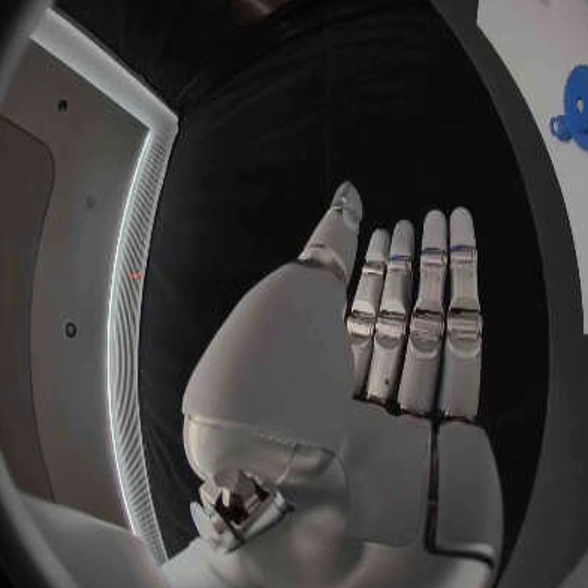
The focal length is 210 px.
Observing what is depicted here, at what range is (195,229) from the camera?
992 millimetres

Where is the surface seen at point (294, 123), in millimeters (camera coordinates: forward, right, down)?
(770, -16, -595)

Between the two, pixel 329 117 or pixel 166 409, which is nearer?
pixel 329 117

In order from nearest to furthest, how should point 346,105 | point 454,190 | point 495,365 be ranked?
point 495,365 < point 454,190 < point 346,105

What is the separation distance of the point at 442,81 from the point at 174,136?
184.9 cm

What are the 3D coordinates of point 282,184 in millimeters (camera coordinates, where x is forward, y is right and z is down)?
(753, -53, -341)

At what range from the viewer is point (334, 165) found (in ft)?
2.154

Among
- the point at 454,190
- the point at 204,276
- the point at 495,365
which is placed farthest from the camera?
the point at 204,276

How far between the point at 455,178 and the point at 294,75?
886 millimetres

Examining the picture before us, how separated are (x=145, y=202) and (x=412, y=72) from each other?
176.4 centimetres

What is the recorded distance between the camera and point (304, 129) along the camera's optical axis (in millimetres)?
739

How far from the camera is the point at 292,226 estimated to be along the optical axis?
2.316 feet

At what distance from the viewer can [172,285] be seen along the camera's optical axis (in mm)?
1041

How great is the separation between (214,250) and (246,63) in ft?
3.437

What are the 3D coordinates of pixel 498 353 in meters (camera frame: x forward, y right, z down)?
(0.323, 0.488, 0.128)

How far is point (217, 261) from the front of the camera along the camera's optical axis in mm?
874

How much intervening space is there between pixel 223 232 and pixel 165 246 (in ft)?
1.842

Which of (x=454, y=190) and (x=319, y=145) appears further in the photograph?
(x=319, y=145)

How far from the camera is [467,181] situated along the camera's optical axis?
0.426m

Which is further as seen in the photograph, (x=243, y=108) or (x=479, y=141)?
(x=243, y=108)

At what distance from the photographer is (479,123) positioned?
0.406 metres

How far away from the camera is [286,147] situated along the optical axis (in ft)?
2.522

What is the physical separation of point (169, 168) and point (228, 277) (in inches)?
42.70
